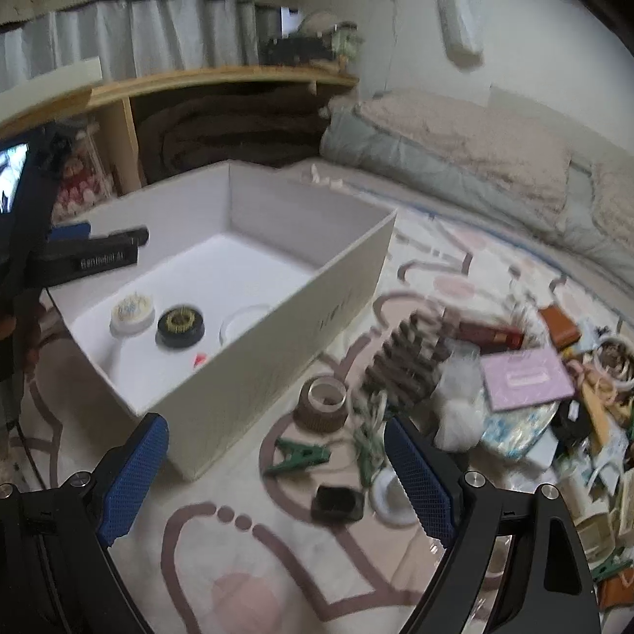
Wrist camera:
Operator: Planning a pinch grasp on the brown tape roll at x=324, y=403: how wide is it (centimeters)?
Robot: Approximately 4.0 cm.
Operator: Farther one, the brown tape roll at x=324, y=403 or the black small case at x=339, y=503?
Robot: It's the brown tape roll.
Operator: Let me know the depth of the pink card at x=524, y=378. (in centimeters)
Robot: Roughly 20.9 cm.
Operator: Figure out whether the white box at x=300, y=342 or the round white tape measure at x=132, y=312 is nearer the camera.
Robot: The white box.
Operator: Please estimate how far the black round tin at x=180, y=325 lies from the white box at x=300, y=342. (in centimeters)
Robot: roughly 13.2 cm
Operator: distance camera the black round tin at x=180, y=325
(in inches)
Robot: Looks like 11.7 in.
